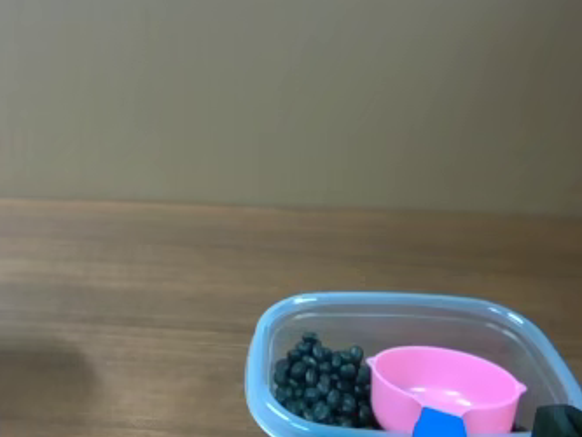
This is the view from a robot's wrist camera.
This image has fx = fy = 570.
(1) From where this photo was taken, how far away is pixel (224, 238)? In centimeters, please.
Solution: approximately 56.3 cm
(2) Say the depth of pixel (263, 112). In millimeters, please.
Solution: approximately 596 mm
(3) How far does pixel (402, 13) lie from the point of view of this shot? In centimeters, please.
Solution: approximately 55.5 cm
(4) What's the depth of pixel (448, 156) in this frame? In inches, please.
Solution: approximately 24.3 in
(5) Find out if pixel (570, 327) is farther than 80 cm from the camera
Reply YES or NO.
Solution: NO
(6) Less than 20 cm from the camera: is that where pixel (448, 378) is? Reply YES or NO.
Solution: NO
